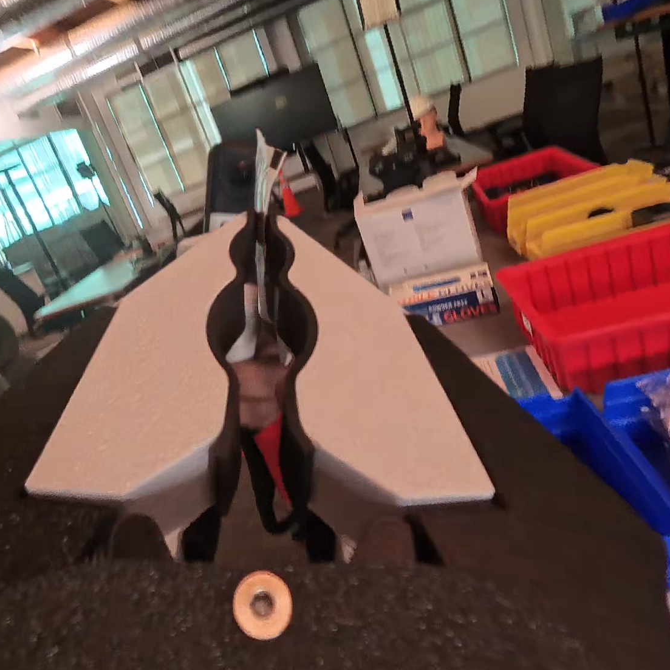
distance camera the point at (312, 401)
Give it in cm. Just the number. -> 7.9
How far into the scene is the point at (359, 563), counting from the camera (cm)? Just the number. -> 6.0
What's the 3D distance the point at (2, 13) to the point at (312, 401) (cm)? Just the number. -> 423.7
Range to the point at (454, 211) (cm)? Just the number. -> 109.5
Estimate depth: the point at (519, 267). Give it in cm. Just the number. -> 91.7
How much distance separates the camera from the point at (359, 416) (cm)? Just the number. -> 7.8
